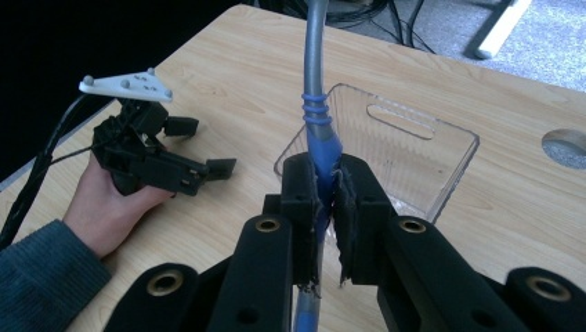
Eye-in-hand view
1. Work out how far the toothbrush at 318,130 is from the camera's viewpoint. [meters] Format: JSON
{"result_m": 0.093}
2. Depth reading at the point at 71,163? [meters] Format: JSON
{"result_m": 0.402}
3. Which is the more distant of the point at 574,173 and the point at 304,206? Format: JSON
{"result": "point at 574,173"}
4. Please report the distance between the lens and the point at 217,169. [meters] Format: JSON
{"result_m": 0.317}
